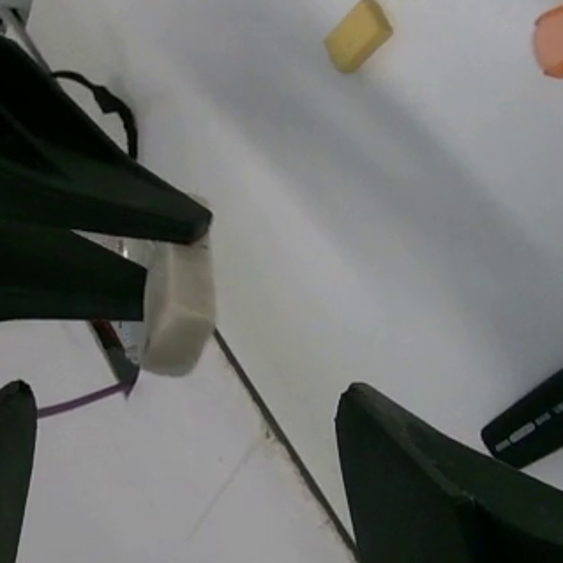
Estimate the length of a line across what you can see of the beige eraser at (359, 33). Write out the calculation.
Physical size ≈ 3.4 cm
Opposite edges: (333, 60), (382, 12)
Size in the image = sqrt((382 - 333)^2 + (60 - 12)^2) = 69 px
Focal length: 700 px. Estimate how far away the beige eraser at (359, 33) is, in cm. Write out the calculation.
Distance from the camera = focal length * physical size / size in the image = 700 * 3.4 / 69 = 34.5 cm
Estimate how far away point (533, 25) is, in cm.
29.5
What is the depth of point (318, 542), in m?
0.42
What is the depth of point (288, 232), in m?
0.42
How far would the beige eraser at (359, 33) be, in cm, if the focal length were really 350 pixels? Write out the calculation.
Distance from the camera = focal length * physical size / size in the image = 350 * 3.4 / 69 = 17.2 cm
